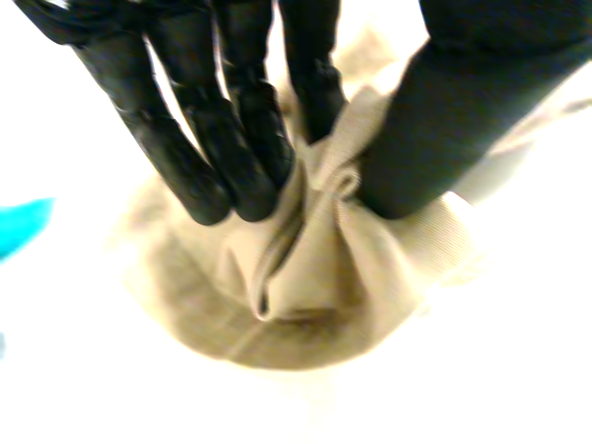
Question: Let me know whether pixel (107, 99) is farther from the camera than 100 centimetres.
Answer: No.

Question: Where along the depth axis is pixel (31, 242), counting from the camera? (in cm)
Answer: 30.5

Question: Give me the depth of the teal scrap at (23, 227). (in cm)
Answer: 32.6

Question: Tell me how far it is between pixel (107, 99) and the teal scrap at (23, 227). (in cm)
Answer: 28.0

